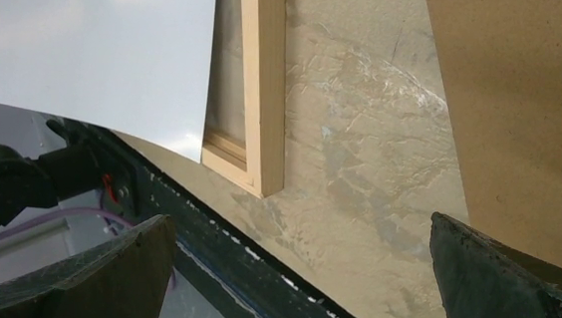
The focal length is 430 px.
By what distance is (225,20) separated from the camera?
0.932 feet

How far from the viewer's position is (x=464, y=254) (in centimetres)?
11.2

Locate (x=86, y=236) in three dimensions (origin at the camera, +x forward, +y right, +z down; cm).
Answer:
(74.6, -32.5, 13.0)

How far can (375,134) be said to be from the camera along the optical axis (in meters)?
0.223

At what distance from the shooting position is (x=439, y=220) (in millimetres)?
134

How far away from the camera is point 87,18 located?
1.084 ft

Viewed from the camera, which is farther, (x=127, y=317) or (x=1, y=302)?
(x=127, y=317)

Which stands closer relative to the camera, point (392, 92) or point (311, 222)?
point (392, 92)

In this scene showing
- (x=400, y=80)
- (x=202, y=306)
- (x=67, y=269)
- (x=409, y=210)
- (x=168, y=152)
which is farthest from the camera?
(x=202, y=306)

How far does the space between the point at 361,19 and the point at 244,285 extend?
27.5 cm

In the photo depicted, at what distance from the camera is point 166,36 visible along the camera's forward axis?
314 mm

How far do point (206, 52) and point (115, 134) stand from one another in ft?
0.846

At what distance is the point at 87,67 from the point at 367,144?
23.5cm

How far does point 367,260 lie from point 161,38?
21.1cm

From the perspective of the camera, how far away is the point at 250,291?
1.292 ft

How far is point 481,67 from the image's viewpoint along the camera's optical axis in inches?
6.57

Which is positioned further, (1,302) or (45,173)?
(45,173)

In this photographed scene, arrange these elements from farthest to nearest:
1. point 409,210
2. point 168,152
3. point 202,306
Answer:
point 202,306
point 168,152
point 409,210

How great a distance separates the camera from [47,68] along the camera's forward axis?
344 mm

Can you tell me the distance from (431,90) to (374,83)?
3.2cm

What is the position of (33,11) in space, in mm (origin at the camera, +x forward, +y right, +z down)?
(332, -187, -112)

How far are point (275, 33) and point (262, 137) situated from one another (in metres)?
0.063

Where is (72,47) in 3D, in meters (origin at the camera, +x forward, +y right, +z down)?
(0.339, -0.160, -0.086)
